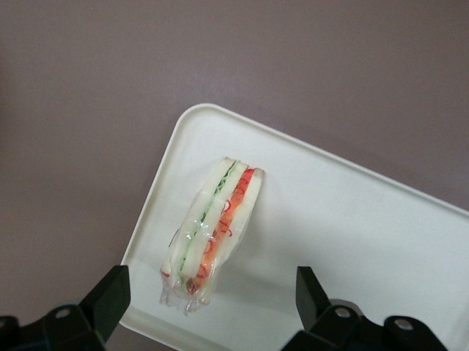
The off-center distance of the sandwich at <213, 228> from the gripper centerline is 0.8 cm left.
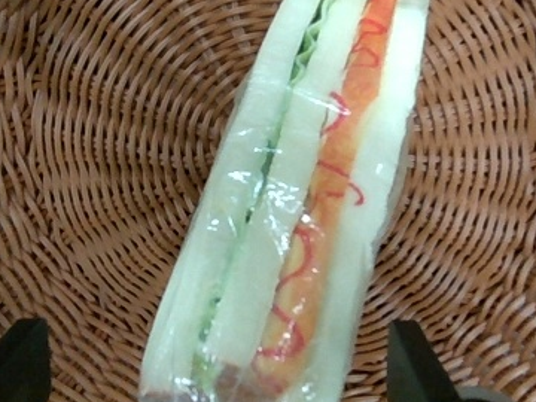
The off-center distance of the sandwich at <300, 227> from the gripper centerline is 2.1 cm right.
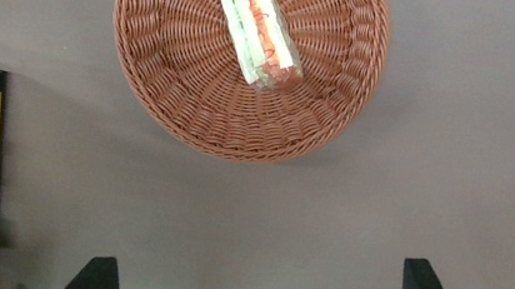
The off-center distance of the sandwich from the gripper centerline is 2.8 cm left.
